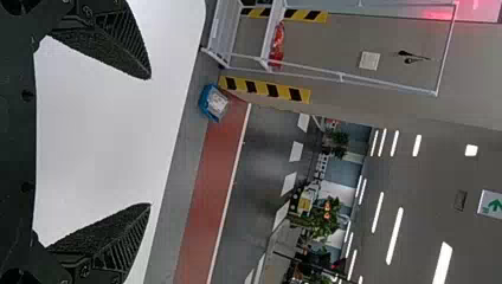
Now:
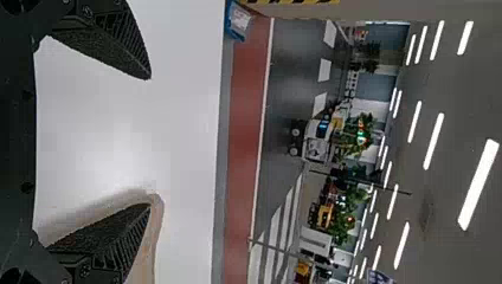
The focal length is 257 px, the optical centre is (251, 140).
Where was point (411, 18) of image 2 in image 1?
[370, 124]
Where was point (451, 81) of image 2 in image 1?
[408, 178]
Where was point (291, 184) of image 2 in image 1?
[253, 264]
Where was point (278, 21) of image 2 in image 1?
[255, 107]
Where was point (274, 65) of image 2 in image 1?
[246, 144]
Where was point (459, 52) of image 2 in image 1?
[414, 154]
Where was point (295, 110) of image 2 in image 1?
[264, 187]
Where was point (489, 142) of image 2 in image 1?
[444, 246]
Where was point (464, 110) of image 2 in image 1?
[421, 208]
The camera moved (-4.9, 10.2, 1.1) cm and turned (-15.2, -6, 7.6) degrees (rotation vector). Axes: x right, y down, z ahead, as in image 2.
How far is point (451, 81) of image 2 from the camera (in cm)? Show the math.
In image 1: (408, 178)
Lens distortion: small
Corrected for the turn = (408, 178) rotated by (15.2, 6, -7.6) degrees = (448, 85)
Parallax in y = 85 - 81 = 4 px, too small to triangulate
Estimated depth ~ 528.7 cm
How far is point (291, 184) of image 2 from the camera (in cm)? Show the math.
In image 1: (253, 264)
Lens distortion: small
Corrected for the turn = (253, 264) rotated by (15.2, 6, -7.6) degrees = (290, 186)
Parallax in y = 186 - 184 = 2 px, too small to triangulate
Estimated depth ~ 596.0 cm
